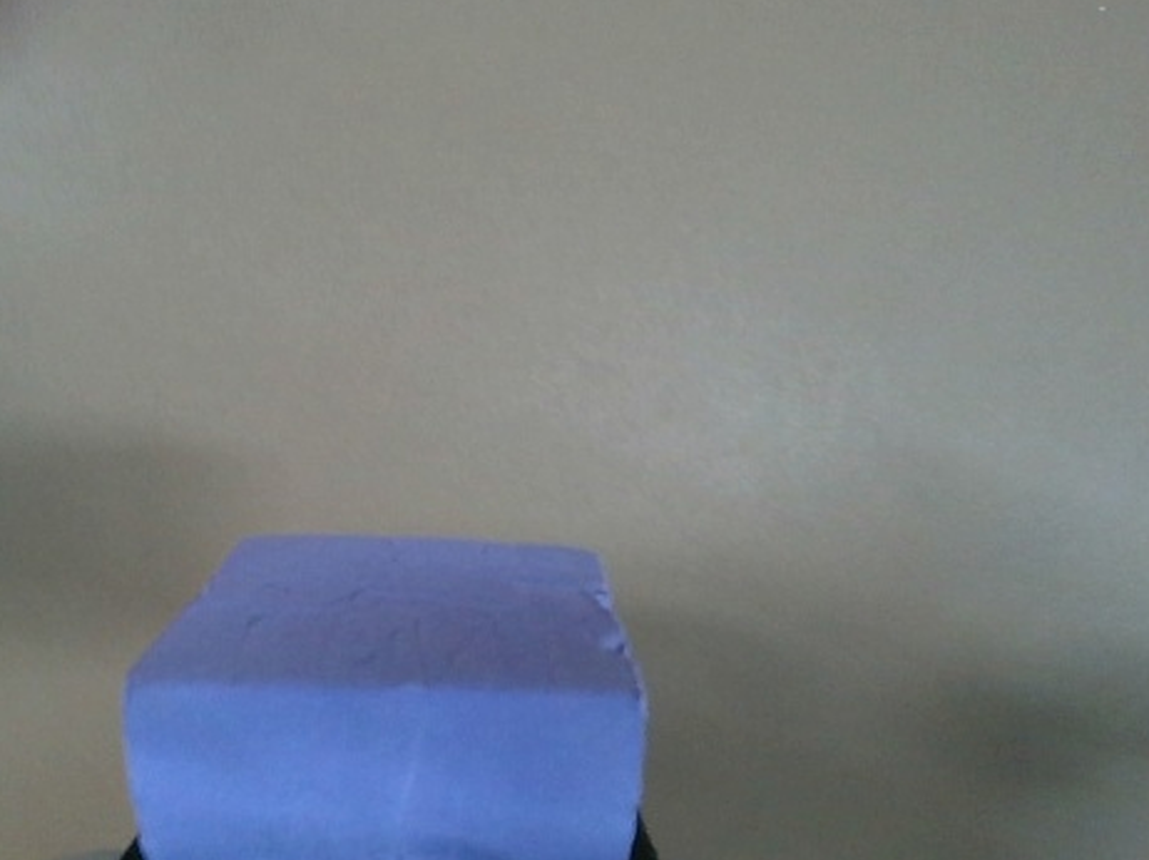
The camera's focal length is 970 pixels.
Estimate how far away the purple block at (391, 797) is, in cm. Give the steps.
True span ≈ 5.8 cm
Opposite edges: (133, 797), (637, 797)
Span in pixels = 637 - 133 = 504 px
Depth = focal length × true span / span in pixels = 970 × 5.8 / 504 = 11.2 cm
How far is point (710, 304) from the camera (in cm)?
32.0
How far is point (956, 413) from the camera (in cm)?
34.2
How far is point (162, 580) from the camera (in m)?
0.300
